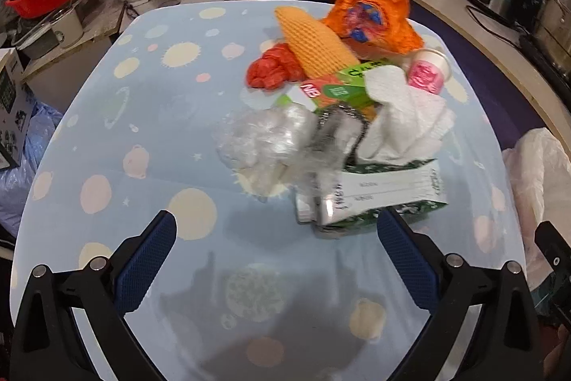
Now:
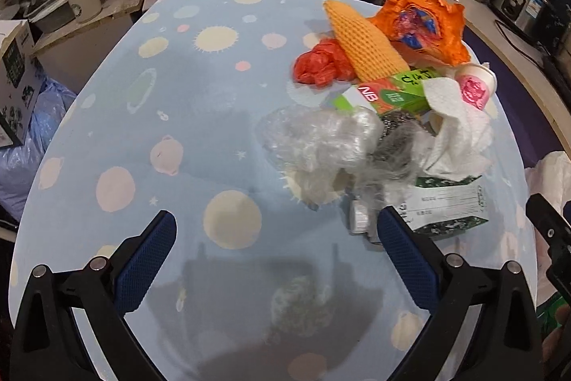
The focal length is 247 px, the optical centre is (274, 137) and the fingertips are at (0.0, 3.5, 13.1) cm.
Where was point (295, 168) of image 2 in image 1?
[241, 164]
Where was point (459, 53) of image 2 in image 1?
[409, 41]
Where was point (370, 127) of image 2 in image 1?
[300, 120]
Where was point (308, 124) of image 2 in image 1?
[246, 123]
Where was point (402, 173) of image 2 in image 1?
[330, 159]
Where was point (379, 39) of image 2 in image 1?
[328, 38]
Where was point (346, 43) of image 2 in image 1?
[295, 46]
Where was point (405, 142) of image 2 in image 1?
[334, 130]
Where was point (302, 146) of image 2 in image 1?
[241, 143]
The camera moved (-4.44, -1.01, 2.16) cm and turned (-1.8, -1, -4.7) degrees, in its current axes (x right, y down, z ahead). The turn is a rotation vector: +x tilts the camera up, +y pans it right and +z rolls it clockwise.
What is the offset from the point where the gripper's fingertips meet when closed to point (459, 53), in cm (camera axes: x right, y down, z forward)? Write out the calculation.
Same point in image 1: (409, 41)
Lens distortion: too large to triangulate
Estimated depth ≈ 21.1 cm
Right of the camera ≈ 21.0 cm
Down from the camera ≈ -9.5 cm
Offset = (right, down, depth) - fingertips = (21.0, -9.5, 21.1) - (0.0, 3.5, 13.1) = (21.0, -13.0, 8.0) cm
Between the fingers? no
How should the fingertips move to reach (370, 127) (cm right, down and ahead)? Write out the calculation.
Same point in image 1: (300, 120)
Lens distortion: too large to triangulate
Estimated depth ≈ 16.9 cm
Right of the camera ≈ 6.9 cm
Down from the camera ≈ -0.7 cm
Offset = (right, down, depth) - fingertips = (6.9, -0.7, 16.9) - (0.0, 3.5, 13.1) = (6.9, -4.2, 3.8) cm
Between the fingers? no
